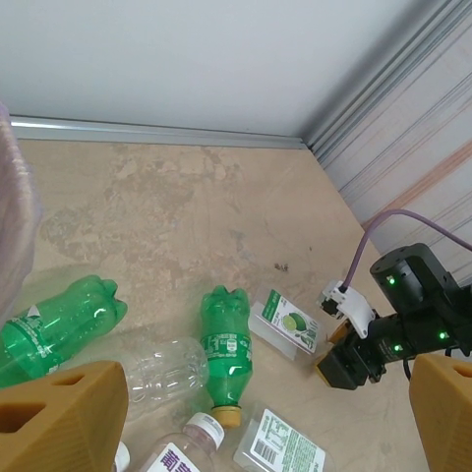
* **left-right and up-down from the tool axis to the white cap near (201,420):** left: 2.5 inches, then down: 10.7 inches
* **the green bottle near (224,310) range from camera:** 18.4 inches
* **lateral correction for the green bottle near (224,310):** left
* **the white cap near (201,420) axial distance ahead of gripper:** 7.7 inches
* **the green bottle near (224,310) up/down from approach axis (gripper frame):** down: 8.6 inches
